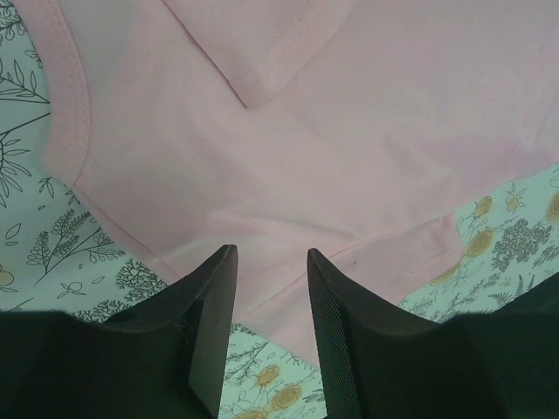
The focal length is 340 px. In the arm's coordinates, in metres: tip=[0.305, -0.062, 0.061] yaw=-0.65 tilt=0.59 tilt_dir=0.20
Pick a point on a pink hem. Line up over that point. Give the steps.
Pink hem: at (41, 15)
Spot straight below the gripper: (234, 210)
Gap right in the image ≈ -0.070 m
Gap up in the image ≈ 0.092 m
Image right, in the arm's axes = (cos(yaw), sin(yaw)) = (cos(-0.65), sin(-0.65)) = (0.796, -0.605)
Image up, in the arm's axes = (-sin(yaw), cos(yaw)) = (0.605, 0.796)
Move = gap right × image right + gap up × image up = -0.070 × (0.796, -0.605) + 0.092 × (0.605, 0.796) = (0.000, 0.116) m
Goal = tip + move = (0.305, -0.062) + (0.000, 0.116) = (0.305, 0.054) m
Length of the move = √(0.000² + 0.116²) = 0.116 m
Lined up already (within 0.02 m)? 0.116 ≥ 0.02, so no
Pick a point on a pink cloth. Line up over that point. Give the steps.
Pink cloth: at (278, 128)
Spot straight below the gripper: (234, 210)
Gap right in the image ≈ 0.026 m
Gap up in the image ≈ 0.042 m
Image right, in the arm's axes = (cos(yaw), sin(yaw)) = (cos(-0.65), sin(-0.65)) = (0.796, -0.605)
Image up, in the arm's axes = (-sin(yaw), cos(yaw)) = (0.605, 0.796)
Move = gap right × image right + gap up × image up = 0.026 × (0.796, -0.605) + 0.042 × (0.605, 0.796) = (0.046, 0.018) m
Goal = tip + move = (0.305, -0.062) + (0.046, 0.018) = (0.351, -0.044) m
Length of the move = √(0.046² + 0.018²) = 0.049 m
Lined up already (within 0.02 m)? 0.049 ≥ 0.02, so no
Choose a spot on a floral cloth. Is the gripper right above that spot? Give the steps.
Floral cloth: at (61, 264)
Spot straight below the gripper: (234, 210)
Gap right in the image ≈ -0.088 m
Gap up in the image ≈ -0.014 m
Image right, in the arm's axes = (cos(yaw), sin(yaw)) = (cos(-0.65), sin(-0.65)) = (0.796, -0.605)
Image up, in the arm's axes = (-sin(yaw), cos(yaw)) = (0.605, 0.796)
Move = gap right × image right + gap up × image up = -0.088 × (0.796, -0.605) + (-0.014) × (0.605, 0.796) = (-0.079, 0.042) m
Goal = tip + move = (0.305, -0.062) + (-0.079, 0.042) = (0.226, -0.020) m
Length of the move = √((-0.079)² + 0.042²) = 0.089 m
Lined up (within 0.02 m)? 0.089 ≥ 0.02, so no
